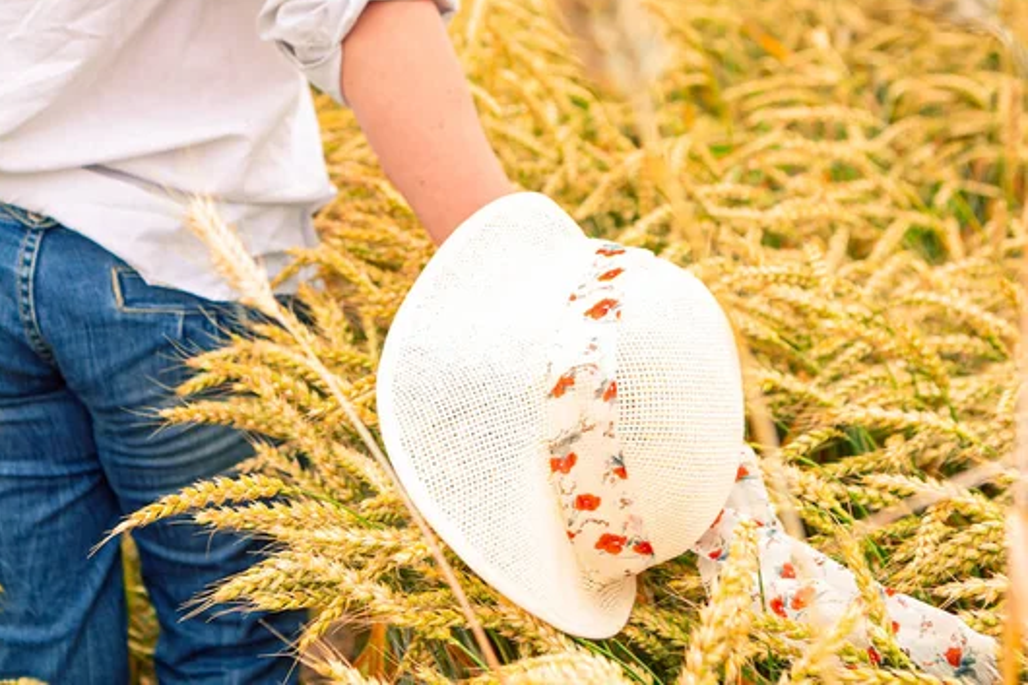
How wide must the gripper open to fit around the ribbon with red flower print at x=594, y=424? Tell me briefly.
I'd say 45 millimeters.
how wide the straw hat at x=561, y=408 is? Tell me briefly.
About 303 millimeters.
